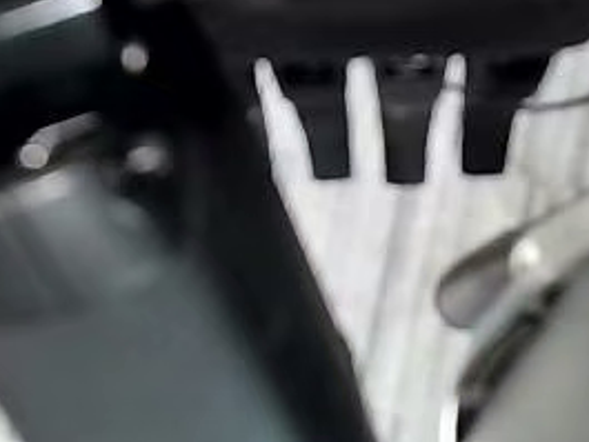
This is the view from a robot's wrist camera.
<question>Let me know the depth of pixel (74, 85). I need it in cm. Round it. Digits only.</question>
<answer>6</answer>
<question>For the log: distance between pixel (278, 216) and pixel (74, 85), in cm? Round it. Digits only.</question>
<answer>3</answer>
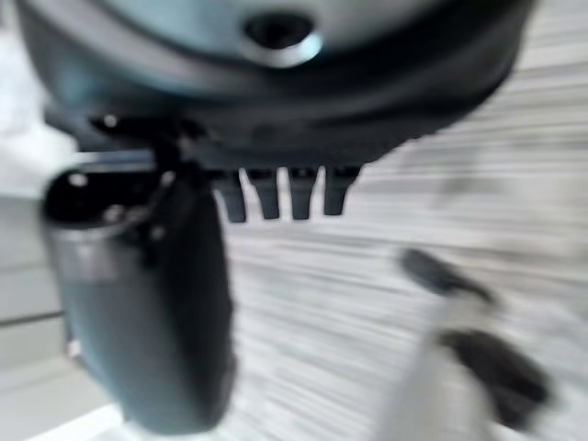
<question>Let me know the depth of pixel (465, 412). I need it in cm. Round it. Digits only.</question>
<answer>21</answer>
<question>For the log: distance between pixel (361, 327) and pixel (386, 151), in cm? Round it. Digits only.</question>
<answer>70</answer>
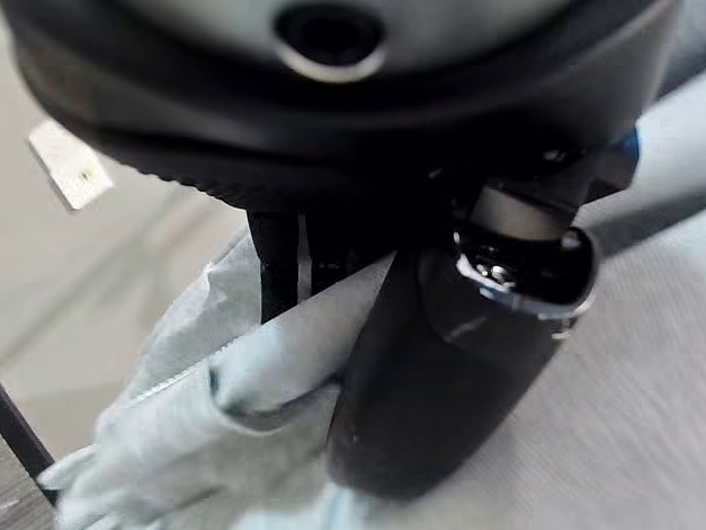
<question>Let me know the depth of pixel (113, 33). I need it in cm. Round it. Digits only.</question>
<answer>4</answer>
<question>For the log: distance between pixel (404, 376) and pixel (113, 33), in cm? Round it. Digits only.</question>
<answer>7</answer>
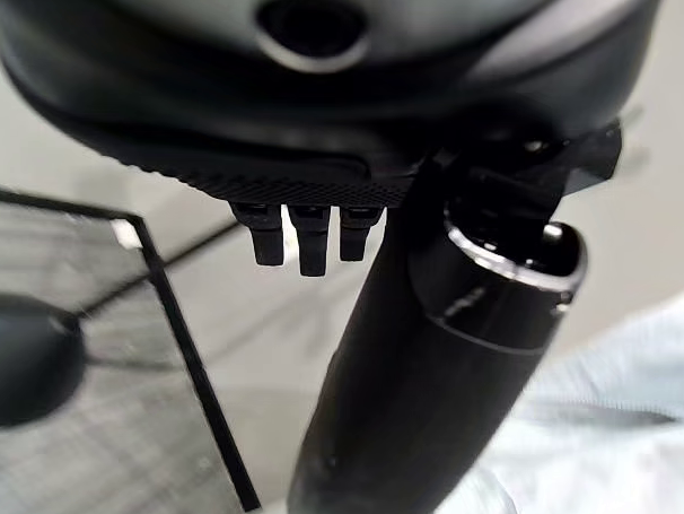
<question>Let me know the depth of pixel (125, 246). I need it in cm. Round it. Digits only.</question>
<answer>97</answer>
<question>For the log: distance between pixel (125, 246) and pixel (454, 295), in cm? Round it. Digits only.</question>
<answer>110</answer>
